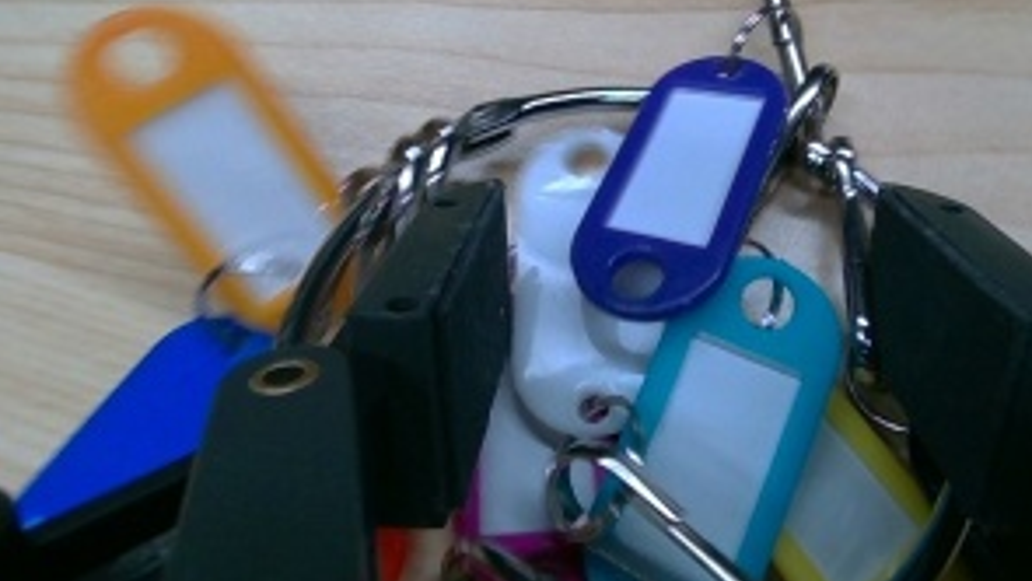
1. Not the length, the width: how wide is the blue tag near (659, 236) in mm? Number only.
21
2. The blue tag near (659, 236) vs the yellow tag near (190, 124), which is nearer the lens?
blue tag
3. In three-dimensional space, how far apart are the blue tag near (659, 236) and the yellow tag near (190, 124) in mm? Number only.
83
